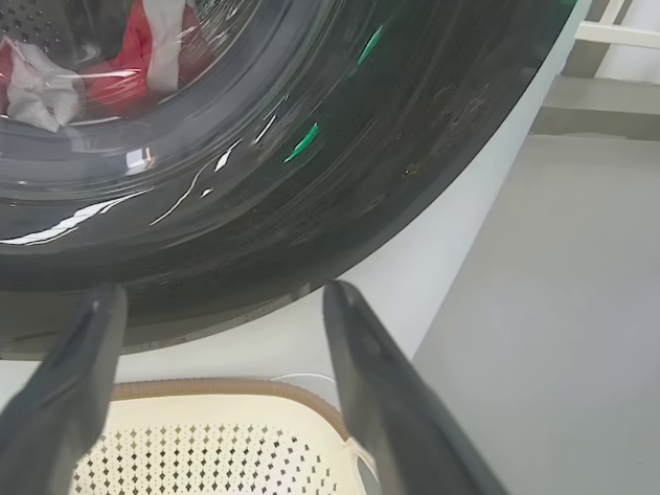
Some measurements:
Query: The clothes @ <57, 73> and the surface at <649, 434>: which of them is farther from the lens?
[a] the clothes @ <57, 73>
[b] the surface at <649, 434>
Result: b
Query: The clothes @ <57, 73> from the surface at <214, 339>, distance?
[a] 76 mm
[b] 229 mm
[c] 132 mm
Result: b
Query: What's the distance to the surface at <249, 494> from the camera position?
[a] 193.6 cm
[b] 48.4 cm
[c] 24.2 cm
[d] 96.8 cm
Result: b
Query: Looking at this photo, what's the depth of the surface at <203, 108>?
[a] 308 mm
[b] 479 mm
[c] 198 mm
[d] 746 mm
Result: a
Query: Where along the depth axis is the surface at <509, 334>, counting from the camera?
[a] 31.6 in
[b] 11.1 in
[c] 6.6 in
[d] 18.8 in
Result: a
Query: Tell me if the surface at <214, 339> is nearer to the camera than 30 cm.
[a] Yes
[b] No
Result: b
